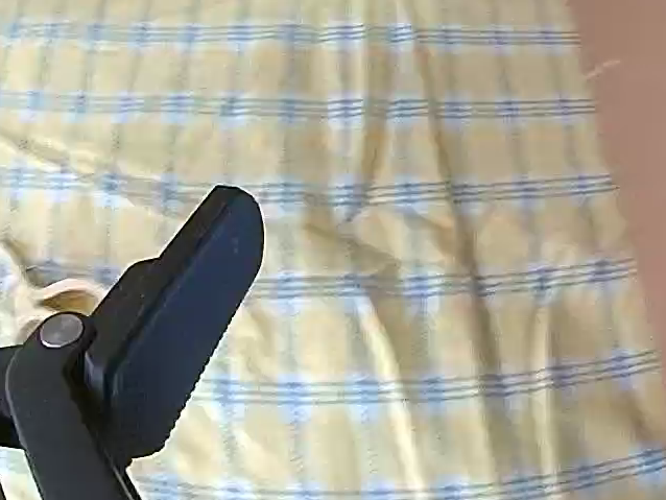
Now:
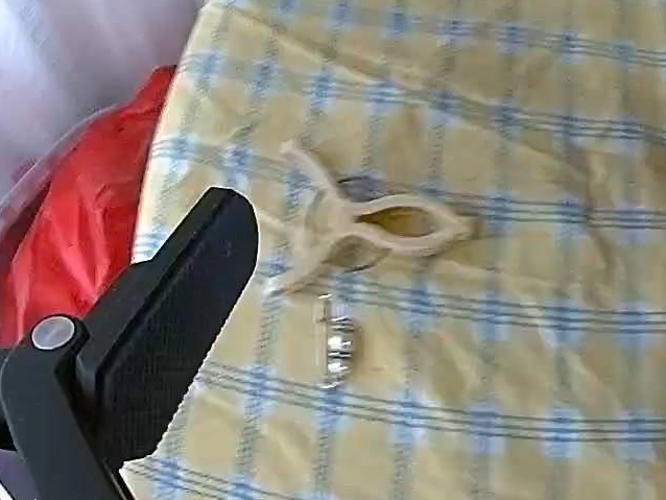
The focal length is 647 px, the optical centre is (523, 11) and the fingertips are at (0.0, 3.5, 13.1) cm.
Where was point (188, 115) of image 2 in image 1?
out of view
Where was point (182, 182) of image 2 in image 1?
out of view
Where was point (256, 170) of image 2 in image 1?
out of view
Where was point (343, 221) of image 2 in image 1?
[28, 307]
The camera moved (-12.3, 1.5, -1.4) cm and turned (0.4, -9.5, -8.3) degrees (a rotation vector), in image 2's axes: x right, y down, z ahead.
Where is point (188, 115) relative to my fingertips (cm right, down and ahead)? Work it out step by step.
Same point in image 1: out of view, so can't triangulate
Depth: about 26.9 cm
Right of the camera: about -15.6 cm
Down from the camera: about 4.8 cm
Offset = (right, down, depth) - fingertips = (-15.6, 4.8, 26.9) - (0.0, 3.5, 13.1) = (-15.6, 1.3, 13.8) cm
If I closed now, would that point be between the fingertips? no
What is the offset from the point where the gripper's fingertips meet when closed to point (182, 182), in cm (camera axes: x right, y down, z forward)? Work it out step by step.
Same point in image 1: out of view, so can't triangulate
Depth: about 24.9 cm
Right of the camera: about -15.0 cm
Down from the camera: about 7.5 cm
Offset = (right, down, depth) - fingertips = (-15.0, 7.5, 24.9) - (0.0, 3.5, 13.1) = (-15.0, 4.0, 11.8) cm
If I closed now, would that point be between the fingertips? no
